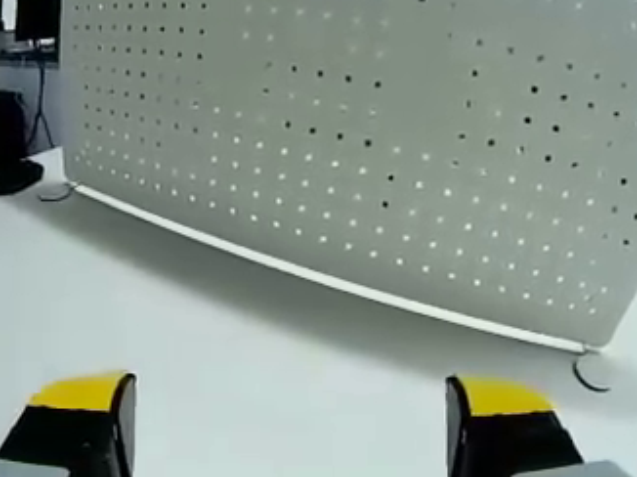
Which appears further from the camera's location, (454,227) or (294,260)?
(294,260)

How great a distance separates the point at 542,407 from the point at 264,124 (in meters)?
0.342

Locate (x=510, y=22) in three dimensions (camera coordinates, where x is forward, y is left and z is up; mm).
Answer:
(264, -154, 161)

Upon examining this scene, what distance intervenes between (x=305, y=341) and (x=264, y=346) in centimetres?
3.6

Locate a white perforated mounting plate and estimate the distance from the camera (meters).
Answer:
(417,116), 0.324 meters

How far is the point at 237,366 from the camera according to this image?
1.017ft

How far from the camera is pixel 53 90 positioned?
191.3cm

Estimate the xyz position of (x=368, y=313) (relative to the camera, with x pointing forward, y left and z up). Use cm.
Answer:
(39.2, -4.8, -7.3)

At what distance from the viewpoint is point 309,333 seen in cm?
35.6

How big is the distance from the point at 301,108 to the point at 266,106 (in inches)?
1.38

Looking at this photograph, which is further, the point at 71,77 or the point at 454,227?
the point at 71,77

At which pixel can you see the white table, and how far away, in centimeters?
(280, 350), 33.3 centimeters

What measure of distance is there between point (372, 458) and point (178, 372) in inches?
6.07

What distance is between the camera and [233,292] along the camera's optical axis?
39.1cm

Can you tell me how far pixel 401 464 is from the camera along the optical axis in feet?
0.815

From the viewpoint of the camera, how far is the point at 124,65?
40.1 cm

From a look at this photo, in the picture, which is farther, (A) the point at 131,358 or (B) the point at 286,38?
(B) the point at 286,38

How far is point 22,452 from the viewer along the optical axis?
6.1 centimetres

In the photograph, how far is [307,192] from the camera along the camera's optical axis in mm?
389
